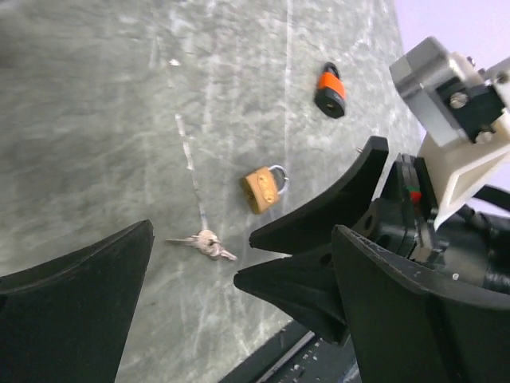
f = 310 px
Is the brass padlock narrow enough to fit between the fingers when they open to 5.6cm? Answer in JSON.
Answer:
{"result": true}
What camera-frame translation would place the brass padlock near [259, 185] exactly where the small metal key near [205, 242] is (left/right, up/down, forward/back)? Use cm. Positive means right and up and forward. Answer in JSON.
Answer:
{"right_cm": -4.4, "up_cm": -4.7, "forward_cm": -3.3}
